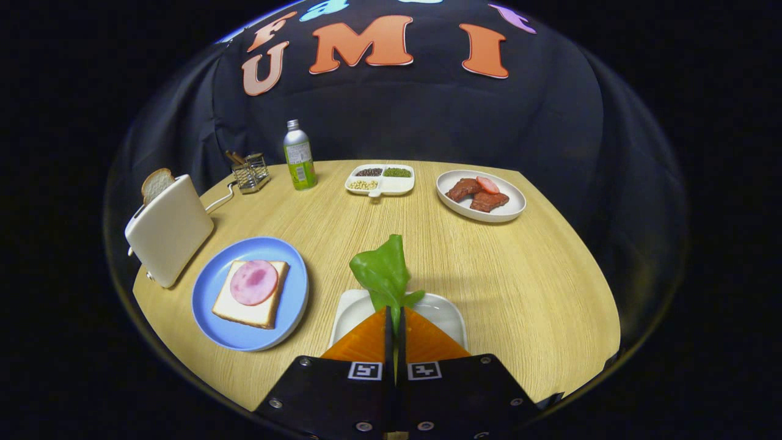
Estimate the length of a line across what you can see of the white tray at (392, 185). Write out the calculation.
True size ≈ 16.7 cm
Edges: (346, 180), (414, 180)
Size in pixels = 414 − 346 = 68 px
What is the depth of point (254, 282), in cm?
20.6
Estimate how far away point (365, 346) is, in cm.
8.7
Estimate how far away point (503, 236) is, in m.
0.32
